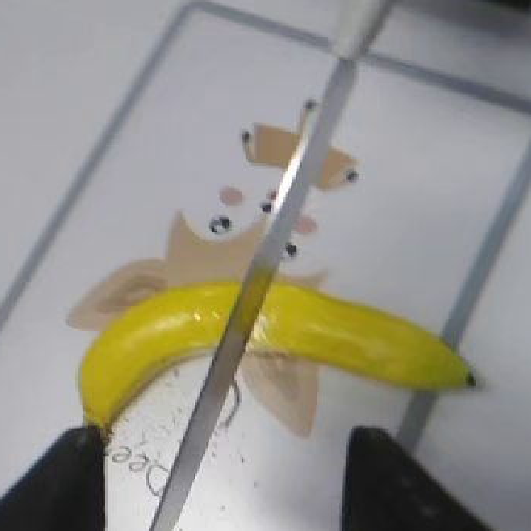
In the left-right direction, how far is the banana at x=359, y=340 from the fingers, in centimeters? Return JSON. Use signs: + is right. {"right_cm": 6.7}
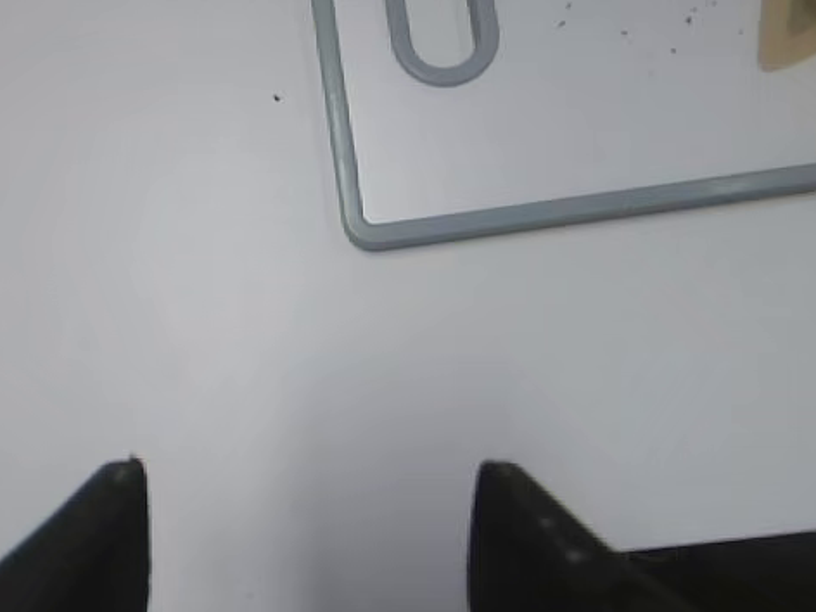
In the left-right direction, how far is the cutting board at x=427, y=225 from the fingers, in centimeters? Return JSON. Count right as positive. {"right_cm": 4.7}
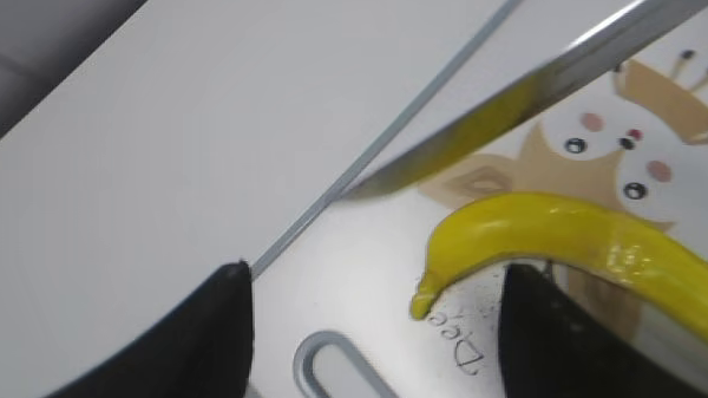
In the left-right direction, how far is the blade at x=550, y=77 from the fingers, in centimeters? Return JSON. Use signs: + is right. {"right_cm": 10.9}
